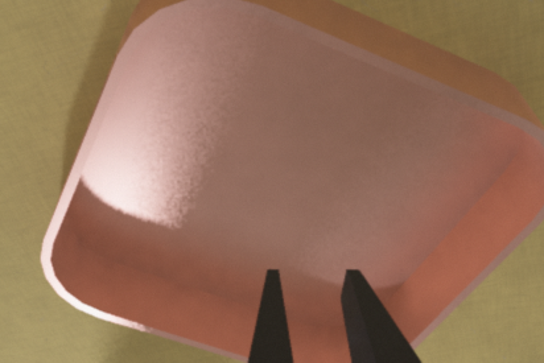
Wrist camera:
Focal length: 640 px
the spot at pixel (17, 177) offset from gripper (L/R) (millimeters; count right as positive): -112
claw tip to the tray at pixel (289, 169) distance (millimeters): 155
jaw tips to the spot at pixel (17, 177) forward along the approach axis (millimeters): 141
